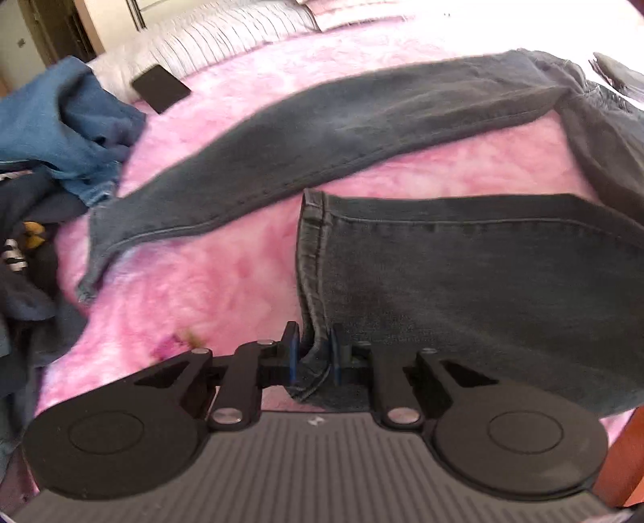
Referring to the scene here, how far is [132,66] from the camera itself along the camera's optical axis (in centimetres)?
46.2

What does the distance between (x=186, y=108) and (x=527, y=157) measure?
0.484 metres

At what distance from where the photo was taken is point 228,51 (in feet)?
1.690

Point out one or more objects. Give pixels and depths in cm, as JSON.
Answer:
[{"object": "pink blanket", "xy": [221, 281], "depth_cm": 20.1}, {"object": "black phone", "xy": [160, 88], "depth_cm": 45.0}, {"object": "striped grey pillow", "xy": [226, 36], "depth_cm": 49.6}]

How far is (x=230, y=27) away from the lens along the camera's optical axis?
1.622ft

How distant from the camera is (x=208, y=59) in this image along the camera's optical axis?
1.668 feet

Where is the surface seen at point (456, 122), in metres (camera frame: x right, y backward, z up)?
(0.150, -0.271, 0.147)

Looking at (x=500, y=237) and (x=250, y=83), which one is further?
(x=250, y=83)

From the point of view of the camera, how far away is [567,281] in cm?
13.5

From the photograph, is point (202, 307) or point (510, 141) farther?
point (510, 141)

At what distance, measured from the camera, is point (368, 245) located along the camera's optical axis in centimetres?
18.6

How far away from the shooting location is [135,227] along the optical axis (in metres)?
0.221

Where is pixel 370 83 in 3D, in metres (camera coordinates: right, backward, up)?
(0.071, -0.338, 0.230)

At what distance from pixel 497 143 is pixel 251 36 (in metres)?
0.564

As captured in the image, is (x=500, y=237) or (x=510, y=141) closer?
(x=500, y=237)

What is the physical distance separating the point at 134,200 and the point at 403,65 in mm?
426

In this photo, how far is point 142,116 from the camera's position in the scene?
15.41 inches

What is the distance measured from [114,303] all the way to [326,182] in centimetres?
20.3
